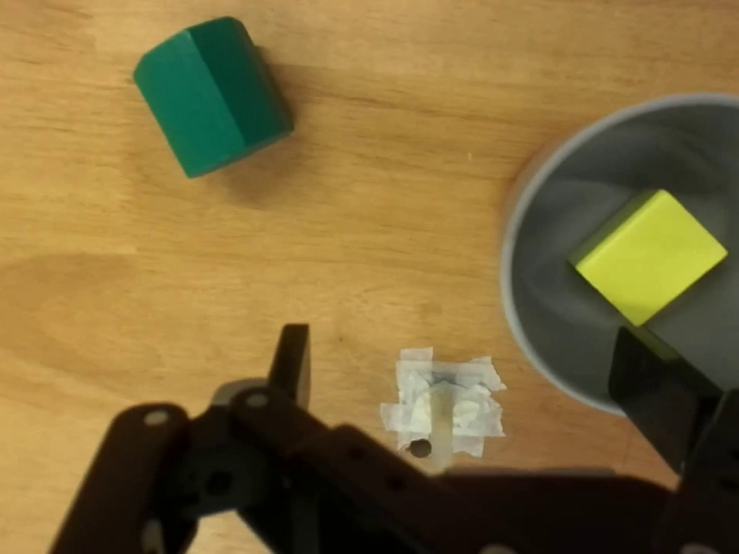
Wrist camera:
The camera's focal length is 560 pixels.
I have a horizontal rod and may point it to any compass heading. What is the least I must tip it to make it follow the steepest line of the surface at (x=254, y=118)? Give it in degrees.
45
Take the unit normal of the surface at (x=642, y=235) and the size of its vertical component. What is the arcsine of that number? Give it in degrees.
88
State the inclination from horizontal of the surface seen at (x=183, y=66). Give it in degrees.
4
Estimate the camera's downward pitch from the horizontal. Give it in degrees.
73
